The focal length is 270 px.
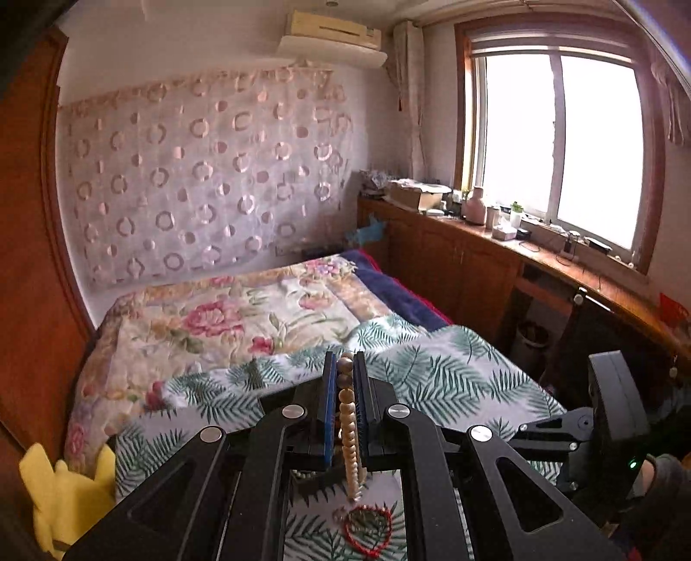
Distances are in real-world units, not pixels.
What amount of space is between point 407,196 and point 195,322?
1547mm

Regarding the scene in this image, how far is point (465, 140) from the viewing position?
5.238 ft

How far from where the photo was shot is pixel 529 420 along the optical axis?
0.310 metres

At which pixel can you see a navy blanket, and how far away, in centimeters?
[401, 289], 124.6 centimeters

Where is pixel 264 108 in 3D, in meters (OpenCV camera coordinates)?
(-0.581, -1.340, 1.520)

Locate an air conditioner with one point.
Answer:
(332,39)

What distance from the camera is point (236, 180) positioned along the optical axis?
1687 millimetres

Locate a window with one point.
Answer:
(557, 146)

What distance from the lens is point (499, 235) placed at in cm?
128.5

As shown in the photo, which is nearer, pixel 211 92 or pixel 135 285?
pixel 211 92

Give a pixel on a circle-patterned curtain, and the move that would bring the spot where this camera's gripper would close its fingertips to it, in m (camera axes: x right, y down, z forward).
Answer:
(207, 172), offset (-0.966, -0.888, 1.421)

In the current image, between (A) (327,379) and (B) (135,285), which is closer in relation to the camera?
(A) (327,379)

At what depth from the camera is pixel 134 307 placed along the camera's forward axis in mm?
951

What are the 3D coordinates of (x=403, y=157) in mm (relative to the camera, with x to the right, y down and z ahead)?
(497, -1155, 2006)

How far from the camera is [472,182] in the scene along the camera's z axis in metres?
1.777

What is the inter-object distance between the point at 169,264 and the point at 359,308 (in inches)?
60.05

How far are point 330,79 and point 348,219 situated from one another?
125.8cm

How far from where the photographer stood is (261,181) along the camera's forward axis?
178.5 cm

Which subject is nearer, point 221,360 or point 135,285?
point 221,360

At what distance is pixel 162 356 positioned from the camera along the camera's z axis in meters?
0.767

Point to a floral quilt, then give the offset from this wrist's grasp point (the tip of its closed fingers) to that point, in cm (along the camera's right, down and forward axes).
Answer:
(207,319), offset (-56.8, 7.3, 86.4)

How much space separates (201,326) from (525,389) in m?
1.066
